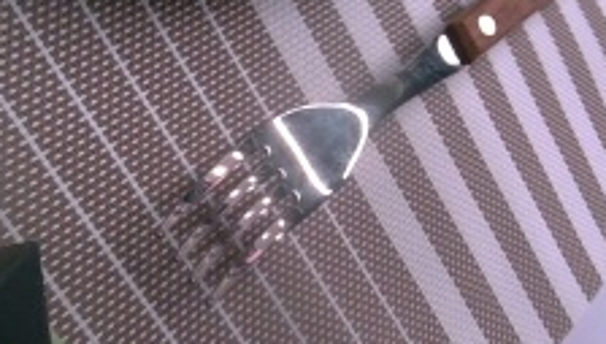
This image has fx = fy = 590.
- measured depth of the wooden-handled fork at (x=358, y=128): 156 millimetres
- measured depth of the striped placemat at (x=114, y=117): 123 millimetres
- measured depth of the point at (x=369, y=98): 160 millimetres
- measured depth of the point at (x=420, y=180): 166 millimetres
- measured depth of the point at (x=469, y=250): 172 millimetres
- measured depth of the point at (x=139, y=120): 125 millimetres
